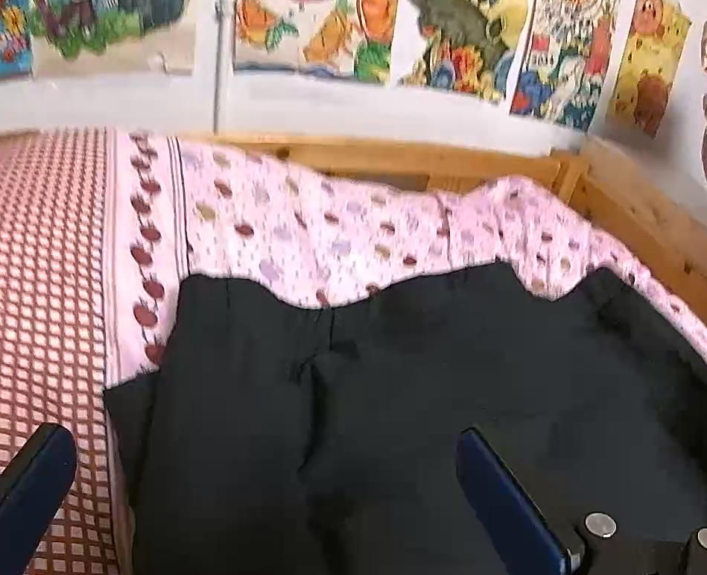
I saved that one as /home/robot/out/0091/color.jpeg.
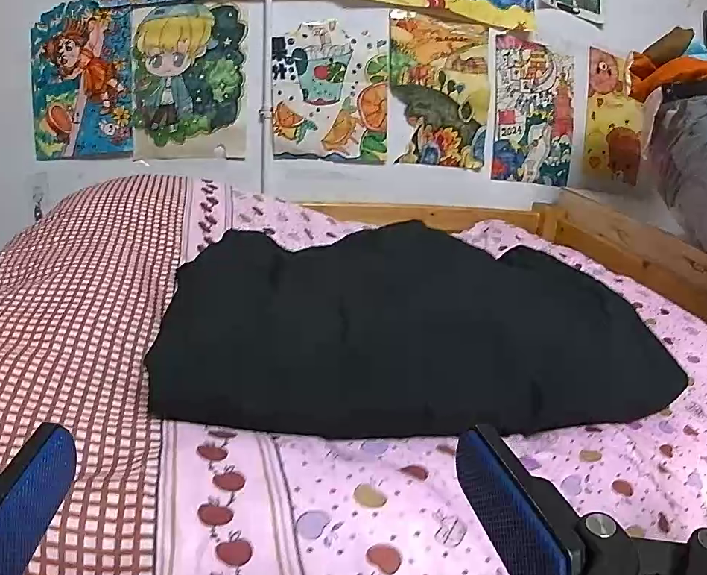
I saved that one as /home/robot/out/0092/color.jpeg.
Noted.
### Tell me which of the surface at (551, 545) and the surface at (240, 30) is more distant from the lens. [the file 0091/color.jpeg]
surface at (240, 30)

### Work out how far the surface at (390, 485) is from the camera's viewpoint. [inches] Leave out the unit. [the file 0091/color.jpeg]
7.8

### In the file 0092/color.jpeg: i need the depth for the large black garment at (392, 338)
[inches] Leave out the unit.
13.2

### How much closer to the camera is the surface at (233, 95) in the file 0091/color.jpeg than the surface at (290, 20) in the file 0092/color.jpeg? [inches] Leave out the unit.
8.2

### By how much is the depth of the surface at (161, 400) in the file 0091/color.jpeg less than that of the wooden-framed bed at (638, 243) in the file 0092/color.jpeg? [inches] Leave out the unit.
24.9

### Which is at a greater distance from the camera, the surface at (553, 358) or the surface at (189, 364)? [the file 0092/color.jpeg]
surface at (553, 358)

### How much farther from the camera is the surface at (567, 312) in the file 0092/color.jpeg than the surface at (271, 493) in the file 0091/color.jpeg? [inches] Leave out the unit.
9.5

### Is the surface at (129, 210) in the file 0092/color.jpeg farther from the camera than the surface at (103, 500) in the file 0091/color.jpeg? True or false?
True.

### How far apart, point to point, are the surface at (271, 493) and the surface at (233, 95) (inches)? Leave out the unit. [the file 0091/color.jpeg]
25.1

